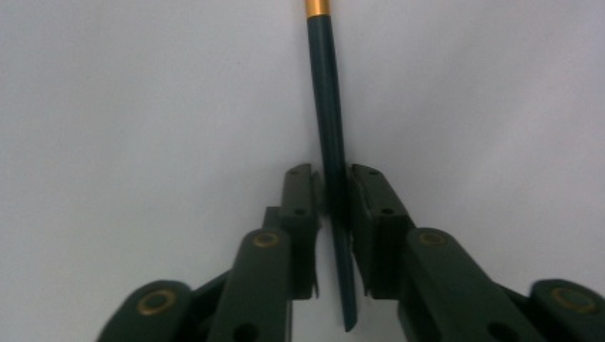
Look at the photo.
Judging by eye, point (39, 43) is 3.8 in from the camera.
The direct distance between point (39, 43) and point (581, 39) works out to 6.9 in.
The camera is separated from point (186, 69) by 3.9 in.
Looking through the camera, point (186, 103) is about 4.0 in away.
Measured point to point, point (84, 114) and point (251, 131) are 2.2 in apart.
